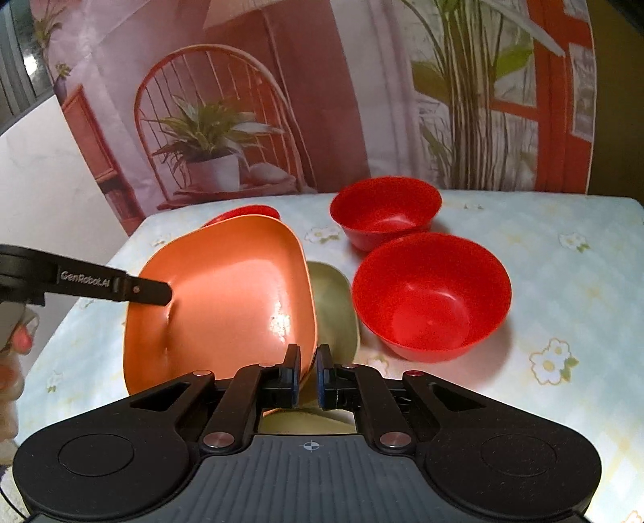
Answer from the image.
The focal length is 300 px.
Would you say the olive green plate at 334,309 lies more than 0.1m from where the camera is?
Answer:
Yes.
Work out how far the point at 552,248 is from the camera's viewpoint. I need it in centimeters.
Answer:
Close to 25.1cm.
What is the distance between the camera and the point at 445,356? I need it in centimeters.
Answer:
17.9cm from the camera.
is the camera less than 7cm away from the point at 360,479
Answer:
Yes.
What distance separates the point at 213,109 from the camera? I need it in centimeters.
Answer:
Roughly 49.6cm from the viewpoint.
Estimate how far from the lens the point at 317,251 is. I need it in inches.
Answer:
It's about 13.8in away.
